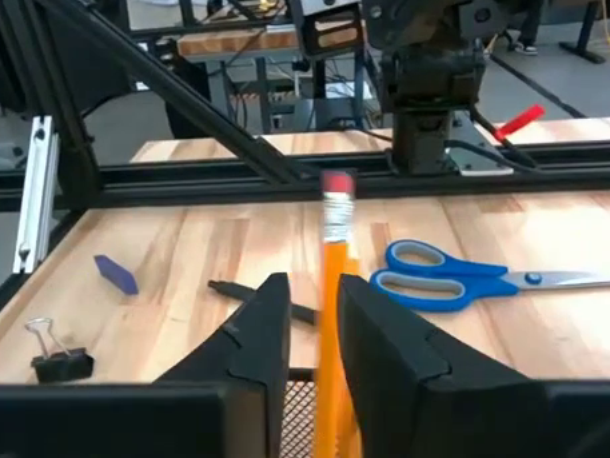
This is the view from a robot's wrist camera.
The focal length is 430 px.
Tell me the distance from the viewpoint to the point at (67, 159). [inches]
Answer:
16.7 inches, roughly.
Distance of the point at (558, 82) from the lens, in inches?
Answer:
123.2 inches, roughly.
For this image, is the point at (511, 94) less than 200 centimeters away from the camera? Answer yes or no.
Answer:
no
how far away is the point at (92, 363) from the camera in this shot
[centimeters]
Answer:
Roughly 28.0 centimeters.
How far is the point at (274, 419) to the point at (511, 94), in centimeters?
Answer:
Roughly 338.5 centimeters.
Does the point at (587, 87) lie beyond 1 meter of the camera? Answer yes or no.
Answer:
yes
